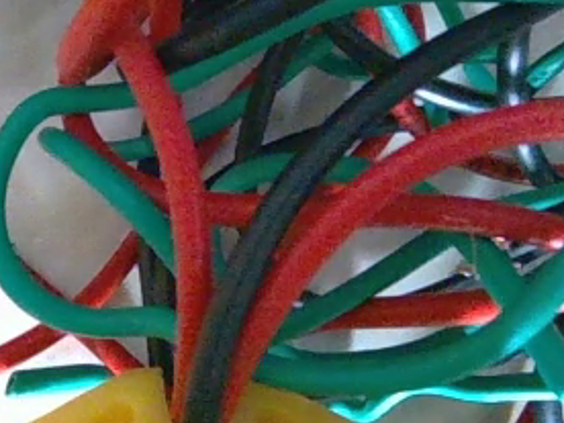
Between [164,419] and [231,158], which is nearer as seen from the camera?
[164,419]

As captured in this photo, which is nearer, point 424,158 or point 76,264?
point 424,158

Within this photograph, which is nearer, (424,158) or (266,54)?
(424,158)

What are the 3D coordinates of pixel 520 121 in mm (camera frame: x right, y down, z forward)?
(20, -8, 69)

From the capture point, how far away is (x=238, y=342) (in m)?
0.072

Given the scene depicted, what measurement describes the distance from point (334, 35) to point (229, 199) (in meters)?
0.027

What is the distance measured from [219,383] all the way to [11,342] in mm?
44

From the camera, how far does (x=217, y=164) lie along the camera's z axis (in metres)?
0.109

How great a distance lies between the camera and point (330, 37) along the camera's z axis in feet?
0.312

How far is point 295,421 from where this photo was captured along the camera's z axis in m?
0.083

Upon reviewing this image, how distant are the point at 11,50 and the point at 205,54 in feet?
0.151

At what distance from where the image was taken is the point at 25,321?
10.6 cm

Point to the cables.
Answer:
(448, 135)

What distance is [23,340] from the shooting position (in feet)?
0.341

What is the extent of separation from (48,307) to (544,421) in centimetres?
6.5

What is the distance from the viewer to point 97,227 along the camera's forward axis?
0.110 meters

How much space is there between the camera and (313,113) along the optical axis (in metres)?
0.118

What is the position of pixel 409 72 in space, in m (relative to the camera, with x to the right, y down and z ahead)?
(0.012, -0.013, 0.075)
